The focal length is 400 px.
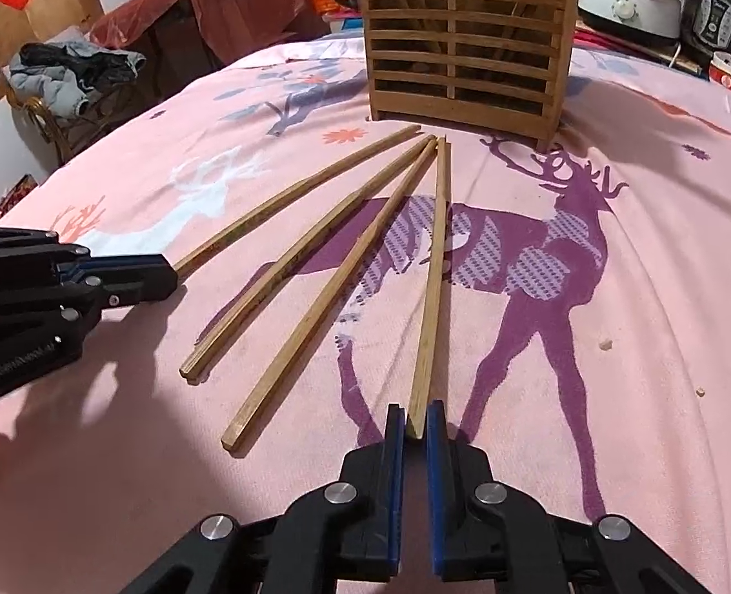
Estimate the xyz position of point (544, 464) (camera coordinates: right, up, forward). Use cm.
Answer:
(5.4, -5.2, 10.5)

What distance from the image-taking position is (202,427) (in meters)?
0.13

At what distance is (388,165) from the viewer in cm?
22.9

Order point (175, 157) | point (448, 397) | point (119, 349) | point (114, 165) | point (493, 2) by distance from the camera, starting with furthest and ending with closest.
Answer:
1. point (114, 165)
2. point (175, 157)
3. point (493, 2)
4. point (119, 349)
5. point (448, 397)

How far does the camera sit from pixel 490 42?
0.21 m

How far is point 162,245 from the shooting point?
0.22 m

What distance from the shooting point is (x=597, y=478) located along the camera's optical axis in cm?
9.7

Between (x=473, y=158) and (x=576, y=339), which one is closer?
(x=576, y=339)

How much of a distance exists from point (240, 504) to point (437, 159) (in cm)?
21.1

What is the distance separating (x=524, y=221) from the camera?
0.596ft

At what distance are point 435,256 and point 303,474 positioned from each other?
105 mm

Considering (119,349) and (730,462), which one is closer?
(730,462)

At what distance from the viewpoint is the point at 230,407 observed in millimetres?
137

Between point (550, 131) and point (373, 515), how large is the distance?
0.25 meters

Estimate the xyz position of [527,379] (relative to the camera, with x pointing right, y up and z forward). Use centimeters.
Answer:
(5.5, -2.8, 12.6)

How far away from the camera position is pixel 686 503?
8.2 centimetres

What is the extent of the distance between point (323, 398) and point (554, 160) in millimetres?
201

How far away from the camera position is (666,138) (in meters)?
0.23

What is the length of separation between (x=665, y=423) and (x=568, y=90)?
1.063 ft

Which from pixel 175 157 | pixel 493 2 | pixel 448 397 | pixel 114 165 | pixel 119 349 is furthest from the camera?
pixel 114 165

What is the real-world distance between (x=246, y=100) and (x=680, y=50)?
80.6 centimetres

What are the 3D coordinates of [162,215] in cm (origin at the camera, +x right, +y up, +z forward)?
(-13.8, 5.5, 23.9)

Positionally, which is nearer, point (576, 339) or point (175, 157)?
point (576, 339)
